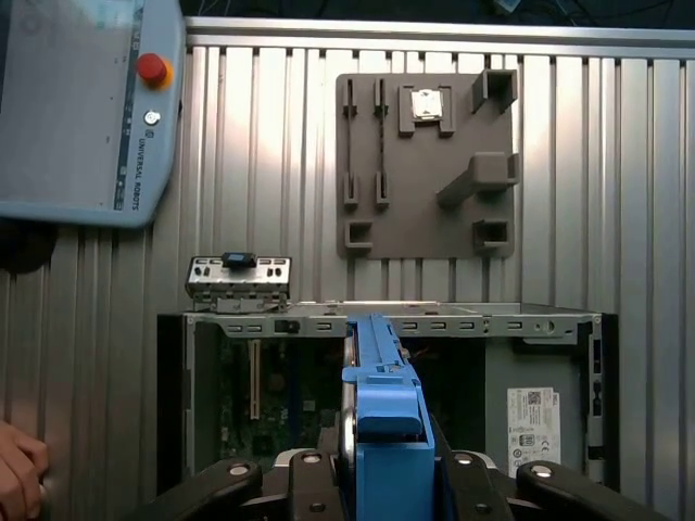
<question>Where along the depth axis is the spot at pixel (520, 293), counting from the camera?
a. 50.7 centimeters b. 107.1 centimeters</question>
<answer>a. 50.7 centimeters</answer>
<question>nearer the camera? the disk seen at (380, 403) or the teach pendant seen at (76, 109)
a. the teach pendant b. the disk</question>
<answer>b. the disk</answer>
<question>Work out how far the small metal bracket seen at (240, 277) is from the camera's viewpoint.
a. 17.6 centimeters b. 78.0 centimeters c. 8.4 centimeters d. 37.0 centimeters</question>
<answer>d. 37.0 centimeters</answer>
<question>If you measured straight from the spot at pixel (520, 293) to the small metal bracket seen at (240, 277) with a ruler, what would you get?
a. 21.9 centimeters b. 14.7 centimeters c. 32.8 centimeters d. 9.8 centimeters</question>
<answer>c. 32.8 centimeters</answer>
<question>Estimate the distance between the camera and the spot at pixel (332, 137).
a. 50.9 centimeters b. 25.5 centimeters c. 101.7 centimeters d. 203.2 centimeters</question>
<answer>a. 50.9 centimeters</answer>
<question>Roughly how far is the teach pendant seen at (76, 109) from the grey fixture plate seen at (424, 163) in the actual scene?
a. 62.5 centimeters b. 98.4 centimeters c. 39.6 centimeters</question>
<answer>c. 39.6 centimeters</answer>
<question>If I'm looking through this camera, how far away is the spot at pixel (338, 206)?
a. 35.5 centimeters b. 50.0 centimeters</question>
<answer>b. 50.0 centimeters</answer>
